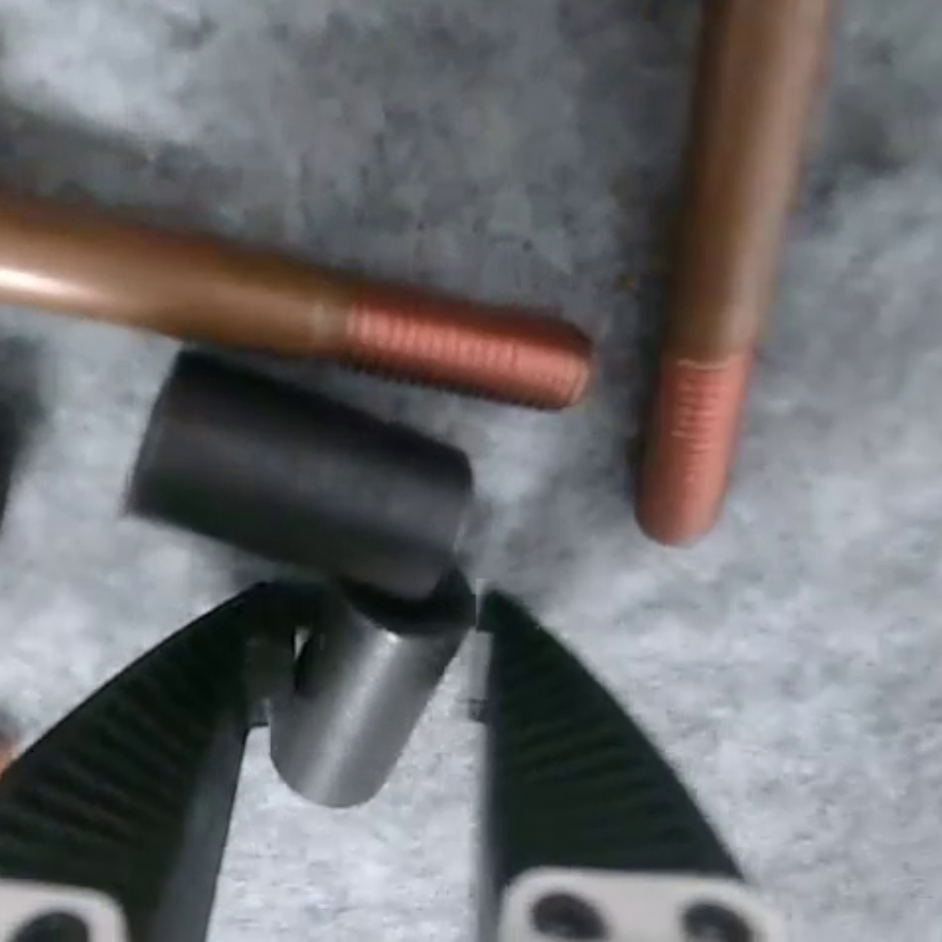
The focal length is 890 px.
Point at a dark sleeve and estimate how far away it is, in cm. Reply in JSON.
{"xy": [354, 702], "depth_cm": 10.7}
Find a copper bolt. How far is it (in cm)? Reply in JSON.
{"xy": [174, 271], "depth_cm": 8.1}
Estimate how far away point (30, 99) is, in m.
0.081
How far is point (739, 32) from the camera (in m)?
0.071
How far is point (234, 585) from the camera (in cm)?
11.6
